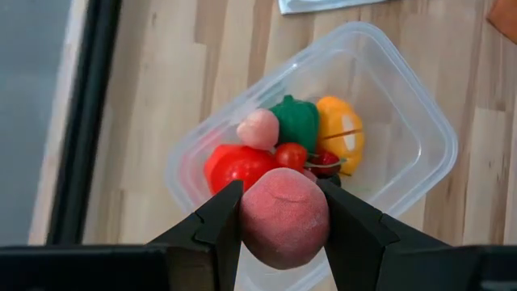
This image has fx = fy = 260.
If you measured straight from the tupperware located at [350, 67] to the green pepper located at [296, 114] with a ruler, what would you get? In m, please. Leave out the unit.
0.095
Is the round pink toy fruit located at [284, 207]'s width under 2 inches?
Yes
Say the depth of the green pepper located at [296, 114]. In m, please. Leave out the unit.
0.209
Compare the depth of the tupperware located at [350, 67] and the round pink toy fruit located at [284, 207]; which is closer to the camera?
round pink toy fruit
